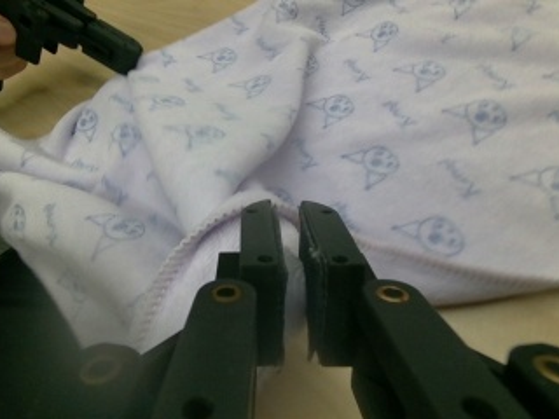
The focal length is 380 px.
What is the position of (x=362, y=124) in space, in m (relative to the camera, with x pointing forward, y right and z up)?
(0.212, 0.045, 0.047)

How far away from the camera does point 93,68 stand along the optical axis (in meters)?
0.347

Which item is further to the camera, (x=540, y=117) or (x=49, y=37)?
(x=49, y=37)

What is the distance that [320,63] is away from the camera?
0.821 feet

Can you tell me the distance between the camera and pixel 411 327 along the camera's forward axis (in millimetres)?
63

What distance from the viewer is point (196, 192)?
16.3 centimetres

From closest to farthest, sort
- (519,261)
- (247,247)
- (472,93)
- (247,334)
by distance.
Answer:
(247,334)
(247,247)
(519,261)
(472,93)

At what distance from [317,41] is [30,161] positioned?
0.640 feet

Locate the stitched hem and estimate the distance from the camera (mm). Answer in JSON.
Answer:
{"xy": [180, 254], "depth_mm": 123}

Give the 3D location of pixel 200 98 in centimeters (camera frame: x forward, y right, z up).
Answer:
(23.2, -5.0, 6.9)

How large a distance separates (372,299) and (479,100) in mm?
182

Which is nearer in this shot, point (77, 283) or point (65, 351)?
point (77, 283)

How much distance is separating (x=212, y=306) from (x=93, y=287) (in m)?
0.118

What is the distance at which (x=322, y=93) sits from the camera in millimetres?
234

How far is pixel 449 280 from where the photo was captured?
15.3cm

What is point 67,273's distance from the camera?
166 millimetres

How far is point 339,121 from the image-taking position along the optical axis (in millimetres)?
217

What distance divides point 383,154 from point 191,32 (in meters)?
0.243
